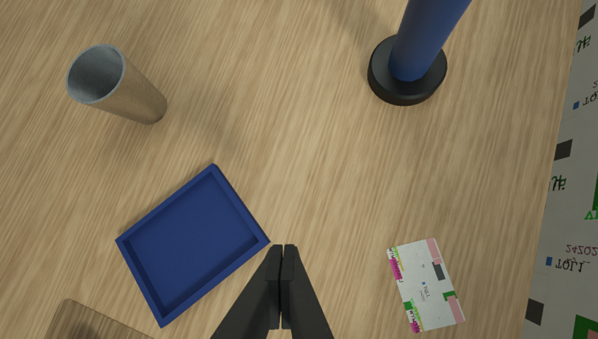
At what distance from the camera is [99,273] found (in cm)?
32.1

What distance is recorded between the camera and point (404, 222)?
28.4 cm

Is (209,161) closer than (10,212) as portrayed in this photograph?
Yes

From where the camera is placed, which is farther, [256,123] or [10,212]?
[10,212]

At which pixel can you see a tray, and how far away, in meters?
(190, 244), 0.310 meters

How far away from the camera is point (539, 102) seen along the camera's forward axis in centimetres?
29.1

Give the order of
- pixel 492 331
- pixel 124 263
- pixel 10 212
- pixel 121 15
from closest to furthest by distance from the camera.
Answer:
pixel 492 331 < pixel 124 263 < pixel 10 212 < pixel 121 15

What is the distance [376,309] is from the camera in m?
0.270

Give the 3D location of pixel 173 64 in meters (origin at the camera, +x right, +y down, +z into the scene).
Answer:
(-0.186, -0.155, 0.372)

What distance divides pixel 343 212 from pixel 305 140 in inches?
3.97

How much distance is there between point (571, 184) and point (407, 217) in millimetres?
367

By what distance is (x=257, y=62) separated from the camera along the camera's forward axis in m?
0.354

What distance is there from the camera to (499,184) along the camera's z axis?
279 mm

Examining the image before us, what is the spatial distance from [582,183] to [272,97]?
0.512m

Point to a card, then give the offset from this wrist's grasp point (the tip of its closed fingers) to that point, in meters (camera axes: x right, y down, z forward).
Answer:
(424, 285), offset (0.143, 0.064, 0.109)

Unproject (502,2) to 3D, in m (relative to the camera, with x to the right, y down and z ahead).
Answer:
(0.261, -0.214, 0.323)

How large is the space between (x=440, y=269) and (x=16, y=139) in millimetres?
611

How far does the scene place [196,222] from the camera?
314 mm

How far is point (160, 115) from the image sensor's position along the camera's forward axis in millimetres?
350

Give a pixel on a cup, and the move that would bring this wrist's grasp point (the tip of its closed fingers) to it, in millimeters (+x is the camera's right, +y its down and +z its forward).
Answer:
(104, 75), offset (-234, -177, 156)
